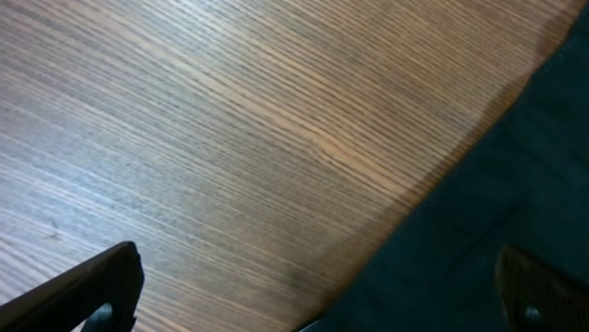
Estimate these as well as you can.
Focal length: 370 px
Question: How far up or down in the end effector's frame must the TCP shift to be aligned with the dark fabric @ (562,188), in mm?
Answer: down: 38

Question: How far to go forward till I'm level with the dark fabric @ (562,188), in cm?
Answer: 8.8

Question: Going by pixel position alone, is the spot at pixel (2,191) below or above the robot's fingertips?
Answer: above

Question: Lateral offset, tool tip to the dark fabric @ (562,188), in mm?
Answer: right: 127

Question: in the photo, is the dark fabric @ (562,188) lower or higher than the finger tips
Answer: higher

